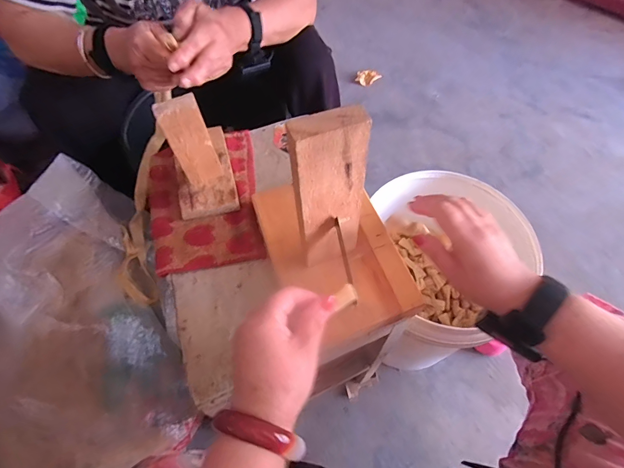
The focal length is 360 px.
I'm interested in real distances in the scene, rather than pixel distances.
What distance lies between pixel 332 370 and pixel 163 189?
1.302 feet

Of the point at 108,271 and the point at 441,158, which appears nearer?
the point at 108,271

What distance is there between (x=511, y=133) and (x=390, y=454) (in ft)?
3.233

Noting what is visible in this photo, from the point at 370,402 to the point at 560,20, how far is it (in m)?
1.708

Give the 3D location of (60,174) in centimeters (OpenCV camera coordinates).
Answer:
(-37.4, -8.9, 56.8)

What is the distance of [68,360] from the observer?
0.605m

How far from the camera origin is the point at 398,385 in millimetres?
764

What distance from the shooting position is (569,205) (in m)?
1.001

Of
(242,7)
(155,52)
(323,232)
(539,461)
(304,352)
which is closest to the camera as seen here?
(304,352)

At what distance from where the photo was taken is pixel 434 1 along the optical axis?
5.098 ft

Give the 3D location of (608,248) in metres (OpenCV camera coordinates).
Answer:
(0.803, 0.040, 0.922)

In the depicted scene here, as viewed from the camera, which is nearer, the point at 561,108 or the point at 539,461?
the point at 539,461

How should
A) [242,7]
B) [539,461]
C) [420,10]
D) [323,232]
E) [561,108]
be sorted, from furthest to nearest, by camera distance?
[420,10], [561,108], [242,7], [539,461], [323,232]

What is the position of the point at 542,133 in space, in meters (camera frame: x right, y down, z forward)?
(0.755, -0.327, 1.128)

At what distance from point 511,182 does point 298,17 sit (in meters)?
0.769

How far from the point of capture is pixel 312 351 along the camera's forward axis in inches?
11.38

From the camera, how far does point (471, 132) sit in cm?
111.8

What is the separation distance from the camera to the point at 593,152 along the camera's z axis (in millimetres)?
1082

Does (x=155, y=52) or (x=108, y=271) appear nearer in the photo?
(x=155, y=52)

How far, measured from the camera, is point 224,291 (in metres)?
0.418

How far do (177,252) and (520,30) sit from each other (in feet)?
5.540

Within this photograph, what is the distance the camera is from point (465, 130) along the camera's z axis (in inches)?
44.48

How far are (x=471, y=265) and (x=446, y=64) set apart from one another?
1.185 meters
